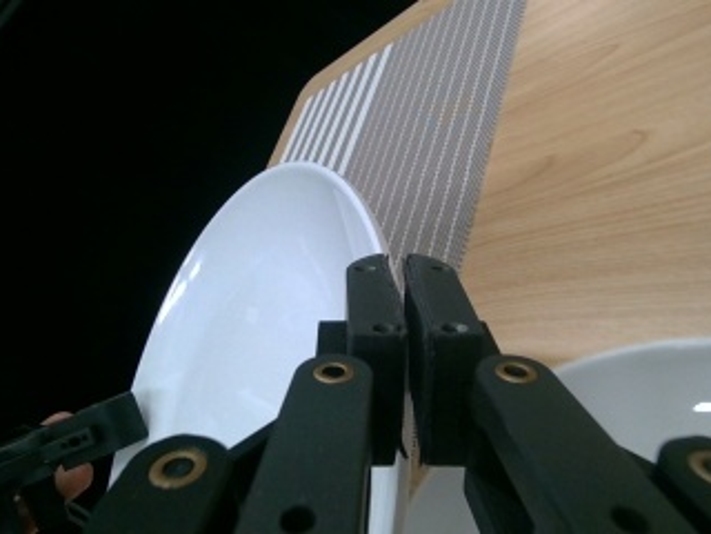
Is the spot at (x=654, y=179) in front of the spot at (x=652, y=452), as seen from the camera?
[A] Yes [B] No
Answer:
B
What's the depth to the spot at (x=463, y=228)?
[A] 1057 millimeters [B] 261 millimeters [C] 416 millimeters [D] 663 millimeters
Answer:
B
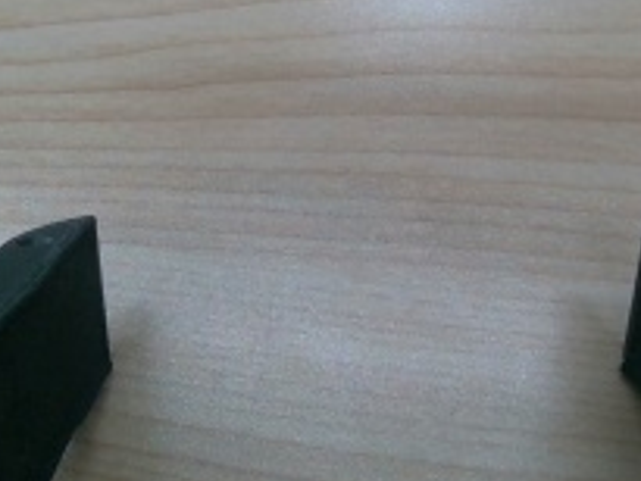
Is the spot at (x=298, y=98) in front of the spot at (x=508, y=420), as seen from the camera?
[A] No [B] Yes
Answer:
A
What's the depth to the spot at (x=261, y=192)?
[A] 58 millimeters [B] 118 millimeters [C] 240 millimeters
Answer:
B
